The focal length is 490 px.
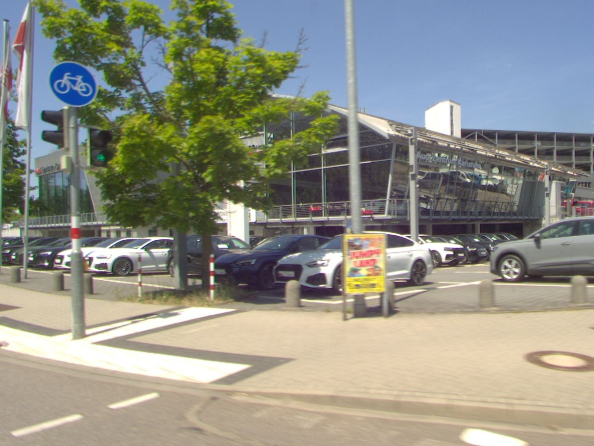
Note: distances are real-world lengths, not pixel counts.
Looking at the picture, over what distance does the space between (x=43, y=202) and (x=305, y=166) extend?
33292 millimetres

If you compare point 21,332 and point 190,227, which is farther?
point 190,227

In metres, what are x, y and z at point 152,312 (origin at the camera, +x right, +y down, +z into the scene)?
(-2.50, 1.50, 8.96)

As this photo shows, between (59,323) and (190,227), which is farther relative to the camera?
(190,227)

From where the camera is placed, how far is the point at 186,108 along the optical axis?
8.89 meters

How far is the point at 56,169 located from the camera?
69.3 metres

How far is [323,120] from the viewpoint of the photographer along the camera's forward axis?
33.1 feet

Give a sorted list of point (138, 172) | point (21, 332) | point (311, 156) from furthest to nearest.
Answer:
point (311, 156) > point (138, 172) > point (21, 332)

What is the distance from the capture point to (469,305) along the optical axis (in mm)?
8344

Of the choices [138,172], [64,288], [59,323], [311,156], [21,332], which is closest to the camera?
[21,332]

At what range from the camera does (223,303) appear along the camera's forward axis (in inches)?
371

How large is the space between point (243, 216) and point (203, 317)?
1226 centimetres

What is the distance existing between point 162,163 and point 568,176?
5101 cm

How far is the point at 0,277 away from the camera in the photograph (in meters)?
16.6

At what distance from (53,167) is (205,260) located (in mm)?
66435

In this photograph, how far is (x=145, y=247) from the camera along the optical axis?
1900 cm

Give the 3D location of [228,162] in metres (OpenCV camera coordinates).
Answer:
(-1.13, -1.00, 8.59)

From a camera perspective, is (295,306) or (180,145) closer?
(295,306)

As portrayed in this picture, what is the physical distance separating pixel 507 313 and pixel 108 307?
722 centimetres

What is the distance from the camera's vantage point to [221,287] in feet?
34.9

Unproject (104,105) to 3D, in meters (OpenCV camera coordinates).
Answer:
(-3.51, -2.08, 9.60)

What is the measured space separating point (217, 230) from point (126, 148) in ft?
7.14

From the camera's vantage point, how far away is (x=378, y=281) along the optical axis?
7386mm
